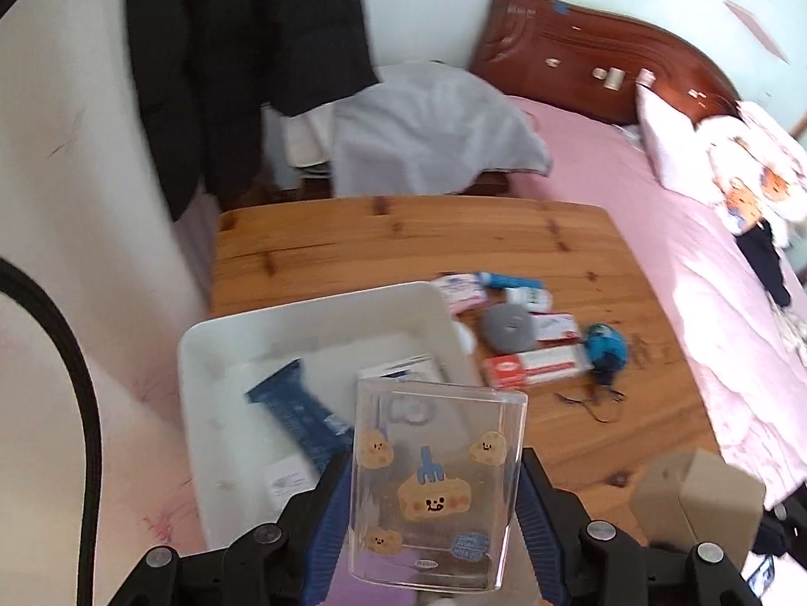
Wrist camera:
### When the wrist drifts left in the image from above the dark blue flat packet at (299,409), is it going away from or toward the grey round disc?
away from

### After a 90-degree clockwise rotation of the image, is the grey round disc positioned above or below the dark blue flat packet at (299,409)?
below

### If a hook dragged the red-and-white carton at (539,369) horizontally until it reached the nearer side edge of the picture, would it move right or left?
right

